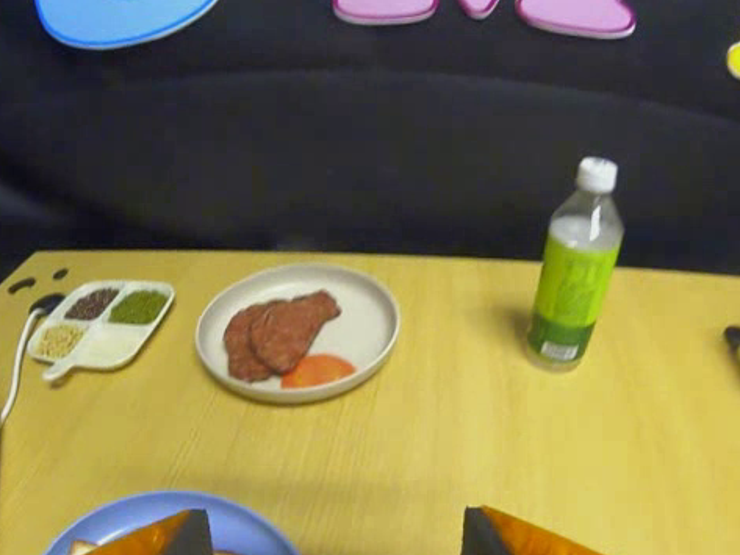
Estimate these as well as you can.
Operator: Measure the spot at (254,19) to the blue plate @ (280,554), straight line. No need to be exact.
Robot: 0.62 m
Operator: Please tell me the depth of the blue plate @ (280,554) as seen from the camera. No need to be exact.
Robot: 0.29 m
Operator: What's nearer the camera in this picture, the spot at (21,422) or the spot at (39,308)?
Robot: the spot at (21,422)
